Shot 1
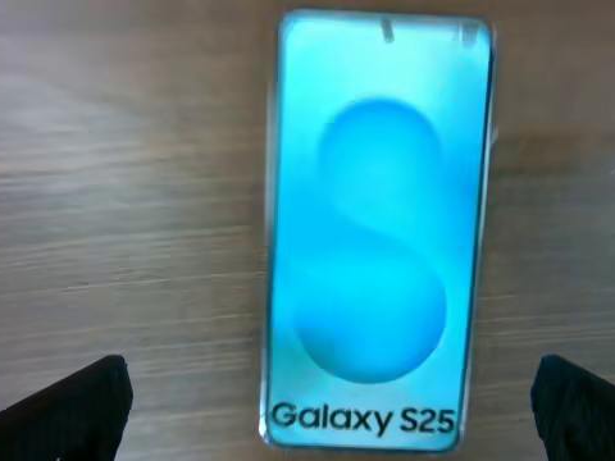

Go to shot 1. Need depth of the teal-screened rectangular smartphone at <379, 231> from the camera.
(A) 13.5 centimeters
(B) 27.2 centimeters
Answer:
(A)
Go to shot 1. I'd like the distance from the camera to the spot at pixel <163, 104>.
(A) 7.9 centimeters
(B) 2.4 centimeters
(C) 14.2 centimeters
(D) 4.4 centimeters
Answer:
(C)
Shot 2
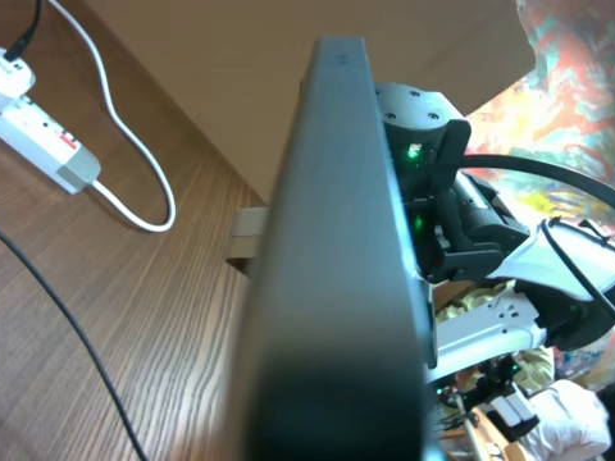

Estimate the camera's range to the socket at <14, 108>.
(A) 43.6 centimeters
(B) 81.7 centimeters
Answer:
(A)
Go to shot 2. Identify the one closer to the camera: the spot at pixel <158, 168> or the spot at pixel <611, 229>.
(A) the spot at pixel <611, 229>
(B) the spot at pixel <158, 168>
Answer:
(B)
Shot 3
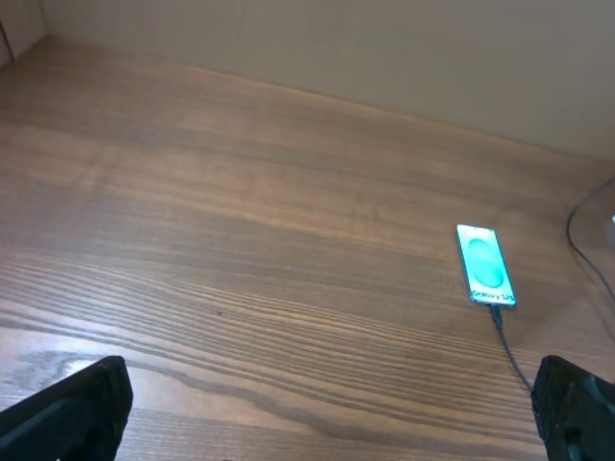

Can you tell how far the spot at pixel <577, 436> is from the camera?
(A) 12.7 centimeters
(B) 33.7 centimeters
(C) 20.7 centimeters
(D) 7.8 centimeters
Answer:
(D)
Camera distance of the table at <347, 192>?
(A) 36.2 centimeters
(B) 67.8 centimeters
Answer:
(B)
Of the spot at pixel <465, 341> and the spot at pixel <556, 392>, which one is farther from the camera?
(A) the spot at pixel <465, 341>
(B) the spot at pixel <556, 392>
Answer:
(A)
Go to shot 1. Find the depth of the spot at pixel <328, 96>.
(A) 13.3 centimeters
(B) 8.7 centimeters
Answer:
(A)
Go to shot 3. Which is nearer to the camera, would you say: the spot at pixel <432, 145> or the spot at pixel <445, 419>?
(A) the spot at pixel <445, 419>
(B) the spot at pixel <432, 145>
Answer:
(A)
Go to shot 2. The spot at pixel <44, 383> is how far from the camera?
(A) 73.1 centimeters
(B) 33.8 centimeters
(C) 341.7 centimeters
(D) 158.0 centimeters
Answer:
(B)
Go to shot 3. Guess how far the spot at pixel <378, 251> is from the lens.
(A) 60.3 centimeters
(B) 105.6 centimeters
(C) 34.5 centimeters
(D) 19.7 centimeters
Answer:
(A)
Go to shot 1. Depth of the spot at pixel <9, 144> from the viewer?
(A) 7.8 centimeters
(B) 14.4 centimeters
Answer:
(B)
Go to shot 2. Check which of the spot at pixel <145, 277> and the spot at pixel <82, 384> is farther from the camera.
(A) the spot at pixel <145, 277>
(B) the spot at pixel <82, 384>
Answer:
(A)
